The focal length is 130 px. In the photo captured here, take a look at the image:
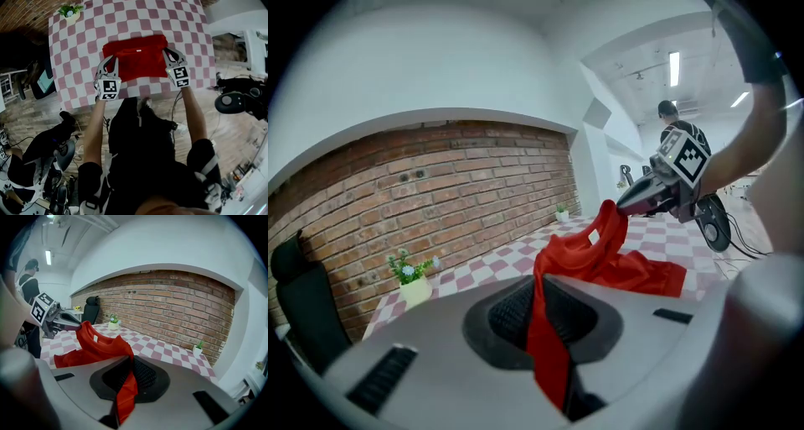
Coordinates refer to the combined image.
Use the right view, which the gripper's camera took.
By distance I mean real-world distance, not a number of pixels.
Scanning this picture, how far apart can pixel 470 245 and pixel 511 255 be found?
0.703ft

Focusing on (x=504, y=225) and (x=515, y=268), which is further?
(x=504, y=225)

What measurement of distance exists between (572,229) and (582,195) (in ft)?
1.70

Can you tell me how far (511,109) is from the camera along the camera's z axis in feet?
1.74

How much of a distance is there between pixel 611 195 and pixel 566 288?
1263 mm

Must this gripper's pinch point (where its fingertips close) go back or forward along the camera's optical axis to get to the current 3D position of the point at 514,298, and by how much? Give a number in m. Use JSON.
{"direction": "back", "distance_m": 0.035}

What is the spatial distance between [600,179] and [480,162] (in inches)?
35.34

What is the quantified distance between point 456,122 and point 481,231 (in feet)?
1.86

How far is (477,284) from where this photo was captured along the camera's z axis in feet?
1.20

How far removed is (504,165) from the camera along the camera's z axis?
668mm

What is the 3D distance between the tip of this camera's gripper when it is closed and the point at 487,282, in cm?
35.1

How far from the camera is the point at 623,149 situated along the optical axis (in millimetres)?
1984

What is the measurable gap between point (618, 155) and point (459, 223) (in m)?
2.61

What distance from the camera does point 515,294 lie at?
78mm

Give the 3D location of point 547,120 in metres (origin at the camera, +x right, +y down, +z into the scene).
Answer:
(0.065, -0.588, 0.683)

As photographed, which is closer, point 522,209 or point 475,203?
point 475,203

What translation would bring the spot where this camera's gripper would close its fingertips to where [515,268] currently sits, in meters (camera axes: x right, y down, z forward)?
(-0.080, 0.137, 0.311)

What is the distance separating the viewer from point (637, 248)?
1.135 ft

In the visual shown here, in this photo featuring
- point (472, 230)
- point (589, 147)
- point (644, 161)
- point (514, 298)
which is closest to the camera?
point (514, 298)

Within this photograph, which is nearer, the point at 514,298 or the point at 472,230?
the point at 514,298

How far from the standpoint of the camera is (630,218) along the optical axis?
24.04 inches

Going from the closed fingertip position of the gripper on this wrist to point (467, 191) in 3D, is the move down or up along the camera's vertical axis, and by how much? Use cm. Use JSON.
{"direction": "up", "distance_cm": 16.1}

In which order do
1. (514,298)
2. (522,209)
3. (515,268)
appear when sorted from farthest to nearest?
(522,209) > (515,268) > (514,298)

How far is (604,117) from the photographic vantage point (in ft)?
3.06

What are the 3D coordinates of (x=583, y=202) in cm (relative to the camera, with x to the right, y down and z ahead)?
(41.5, -11.4, 109.0)

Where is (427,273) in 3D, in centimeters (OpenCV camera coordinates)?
(-48.7, 26.5, 42.9)

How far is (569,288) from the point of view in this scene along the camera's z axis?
81 mm
